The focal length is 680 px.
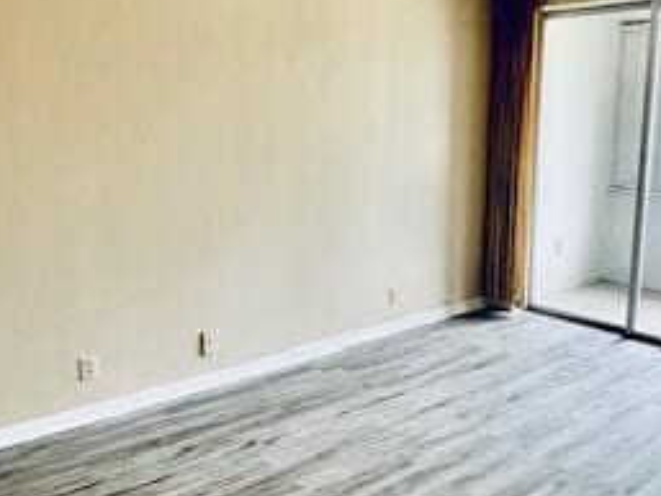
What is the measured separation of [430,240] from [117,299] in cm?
233

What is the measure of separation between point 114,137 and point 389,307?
2.22 meters

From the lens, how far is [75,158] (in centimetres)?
338

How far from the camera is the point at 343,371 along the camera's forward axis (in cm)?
417

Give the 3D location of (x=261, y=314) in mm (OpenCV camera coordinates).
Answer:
(-372, 398, 4142)

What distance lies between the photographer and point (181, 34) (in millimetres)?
3607

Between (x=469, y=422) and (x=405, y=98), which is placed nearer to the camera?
(x=469, y=422)

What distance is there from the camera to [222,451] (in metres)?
3.21

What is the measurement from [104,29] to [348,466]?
2313 mm

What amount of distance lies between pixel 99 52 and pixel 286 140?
113 cm

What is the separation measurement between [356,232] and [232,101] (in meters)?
1.22

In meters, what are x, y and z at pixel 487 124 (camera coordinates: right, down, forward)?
(1.26, -0.97, 5.18)

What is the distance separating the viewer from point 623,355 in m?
4.20

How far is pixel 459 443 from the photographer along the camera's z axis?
316 cm

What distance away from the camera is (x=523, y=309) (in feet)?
17.2

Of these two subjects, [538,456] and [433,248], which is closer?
[538,456]

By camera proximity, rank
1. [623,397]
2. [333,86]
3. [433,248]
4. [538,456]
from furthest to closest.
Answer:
[433,248], [333,86], [623,397], [538,456]

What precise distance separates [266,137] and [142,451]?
1800 millimetres

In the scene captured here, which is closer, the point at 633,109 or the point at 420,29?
the point at 420,29

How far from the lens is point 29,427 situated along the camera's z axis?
11.2 ft

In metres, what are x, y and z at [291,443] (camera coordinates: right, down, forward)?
(-0.15, 0.92, 3.26)

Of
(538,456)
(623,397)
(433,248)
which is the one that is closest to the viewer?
(538,456)

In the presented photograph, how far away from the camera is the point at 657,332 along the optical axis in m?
4.55
